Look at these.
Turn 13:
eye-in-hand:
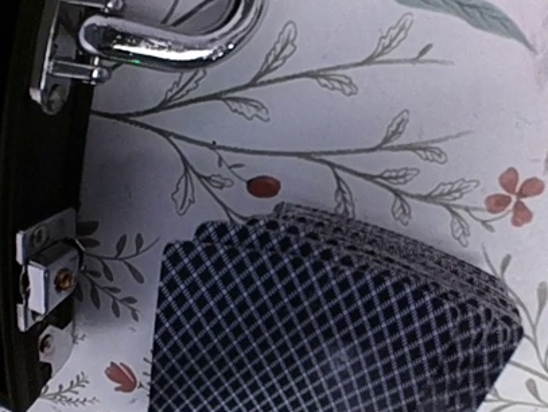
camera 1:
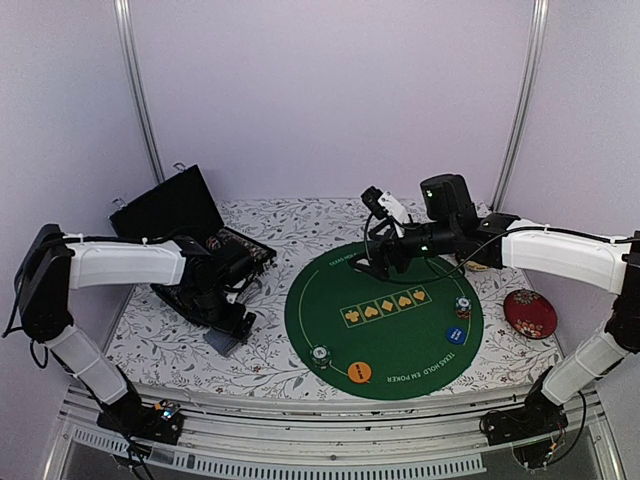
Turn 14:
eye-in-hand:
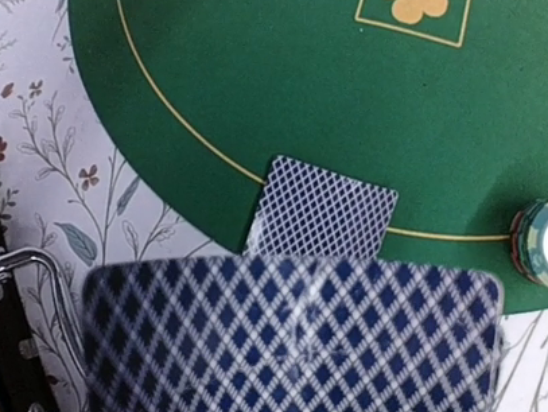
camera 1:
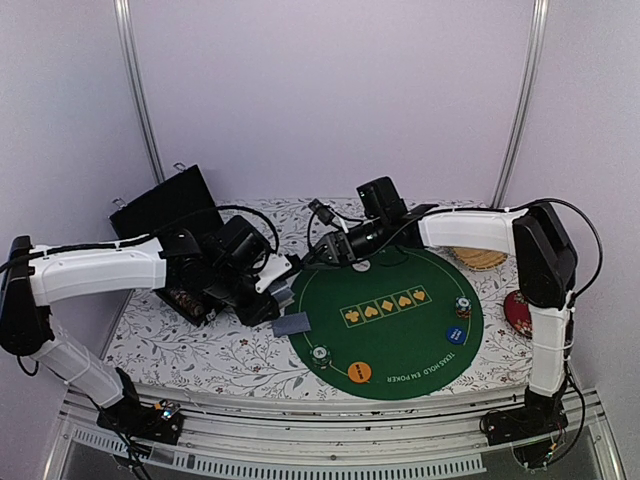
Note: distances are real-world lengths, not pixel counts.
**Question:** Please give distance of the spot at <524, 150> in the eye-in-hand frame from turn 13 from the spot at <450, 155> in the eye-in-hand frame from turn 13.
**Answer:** Just about 0.7 in.

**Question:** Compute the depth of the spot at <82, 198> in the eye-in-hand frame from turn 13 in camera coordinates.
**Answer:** Close to 4.8 in.

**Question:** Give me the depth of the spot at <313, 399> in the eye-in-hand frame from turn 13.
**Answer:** Somewhere near 3.7 in.

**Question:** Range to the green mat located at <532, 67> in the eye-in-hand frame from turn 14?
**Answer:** Maybe 7.8 in.

